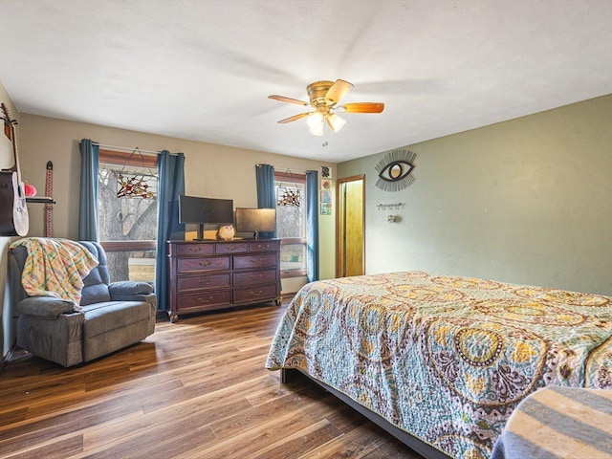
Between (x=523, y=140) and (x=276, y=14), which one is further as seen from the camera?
(x=523, y=140)

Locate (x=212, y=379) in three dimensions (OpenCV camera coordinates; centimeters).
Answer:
(-73, 117, 257)

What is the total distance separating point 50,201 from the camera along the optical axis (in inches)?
116

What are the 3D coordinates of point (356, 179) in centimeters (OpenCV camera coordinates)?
(89, -89, 582)

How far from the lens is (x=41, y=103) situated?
129 inches

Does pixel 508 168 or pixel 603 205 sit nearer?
pixel 603 205

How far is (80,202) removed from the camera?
12.5ft

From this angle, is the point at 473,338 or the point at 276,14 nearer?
the point at 473,338

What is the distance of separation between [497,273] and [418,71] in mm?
2577

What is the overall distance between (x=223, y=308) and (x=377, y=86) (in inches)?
132

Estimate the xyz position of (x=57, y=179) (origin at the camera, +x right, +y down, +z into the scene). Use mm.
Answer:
(-2853, -577, 3771)

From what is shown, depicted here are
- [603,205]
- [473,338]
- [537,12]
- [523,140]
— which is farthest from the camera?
[523,140]

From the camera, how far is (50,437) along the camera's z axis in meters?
1.87

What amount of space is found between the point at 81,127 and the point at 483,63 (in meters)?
4.25

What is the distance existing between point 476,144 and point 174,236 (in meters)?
4.10

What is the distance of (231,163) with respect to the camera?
16.4 feet

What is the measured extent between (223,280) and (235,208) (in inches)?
44.8

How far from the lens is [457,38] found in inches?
84.0

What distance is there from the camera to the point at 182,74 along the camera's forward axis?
8.64ft

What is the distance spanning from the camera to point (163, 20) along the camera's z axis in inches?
76.7

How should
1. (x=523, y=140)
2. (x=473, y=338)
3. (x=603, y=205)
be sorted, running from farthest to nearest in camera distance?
(x=523, y=140)
(x=603, y=205)
(x=473, y=338)

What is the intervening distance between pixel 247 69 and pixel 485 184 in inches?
121

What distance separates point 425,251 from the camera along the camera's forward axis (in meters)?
4.67
